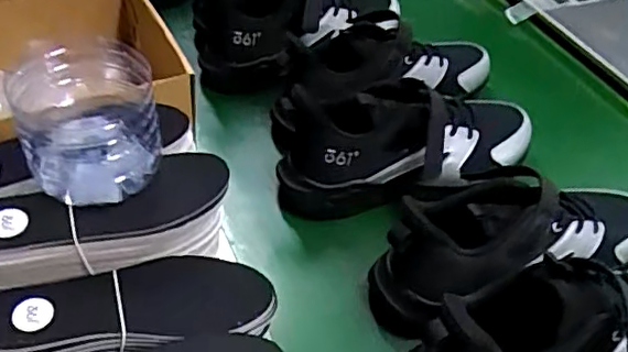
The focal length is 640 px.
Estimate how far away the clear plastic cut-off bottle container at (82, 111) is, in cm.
49.8
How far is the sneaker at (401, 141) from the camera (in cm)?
66.1
